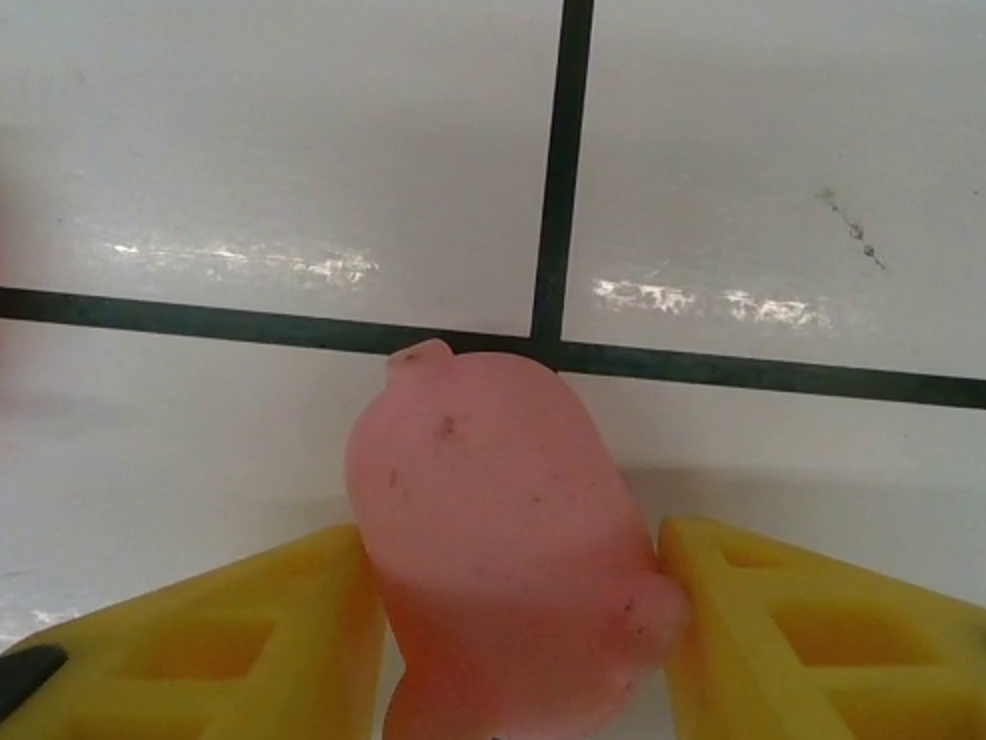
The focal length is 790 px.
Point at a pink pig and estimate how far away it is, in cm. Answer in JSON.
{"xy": [531, 605], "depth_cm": 7.7}
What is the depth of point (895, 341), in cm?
10.3
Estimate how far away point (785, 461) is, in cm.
10.4
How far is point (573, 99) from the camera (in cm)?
10.1
